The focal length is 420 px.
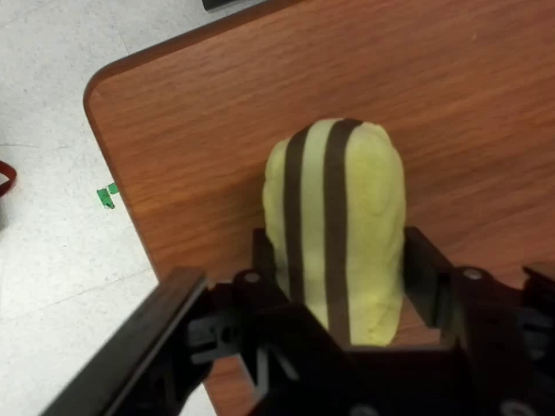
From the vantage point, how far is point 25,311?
104.4cm

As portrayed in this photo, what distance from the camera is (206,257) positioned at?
0.648ft

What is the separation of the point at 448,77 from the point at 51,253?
1045 mm

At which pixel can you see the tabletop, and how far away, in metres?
[195,116], 0.182 metres

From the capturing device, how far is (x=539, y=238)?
190 millimetres

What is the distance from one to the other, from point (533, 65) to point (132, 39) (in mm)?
870

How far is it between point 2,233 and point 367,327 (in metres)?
1.088

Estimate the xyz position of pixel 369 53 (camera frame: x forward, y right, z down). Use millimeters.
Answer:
(173, 37, -62)

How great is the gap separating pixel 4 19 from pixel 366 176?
40.38 inches

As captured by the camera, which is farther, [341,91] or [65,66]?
[65,66]

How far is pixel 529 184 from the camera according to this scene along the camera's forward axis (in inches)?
7.20

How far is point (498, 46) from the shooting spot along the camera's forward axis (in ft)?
0.557

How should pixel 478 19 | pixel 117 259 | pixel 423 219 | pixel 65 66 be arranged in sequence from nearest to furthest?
pixel 478 19, pixel 423 219, pixel 65 66, pixel 117 259

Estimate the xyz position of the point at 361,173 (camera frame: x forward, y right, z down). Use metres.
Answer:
(0.145, 0.028, -0.012)

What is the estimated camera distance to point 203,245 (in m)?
0.196

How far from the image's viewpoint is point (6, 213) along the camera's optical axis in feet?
3.228

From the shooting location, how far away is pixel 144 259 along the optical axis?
3.275 feet

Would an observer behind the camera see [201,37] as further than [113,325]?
No
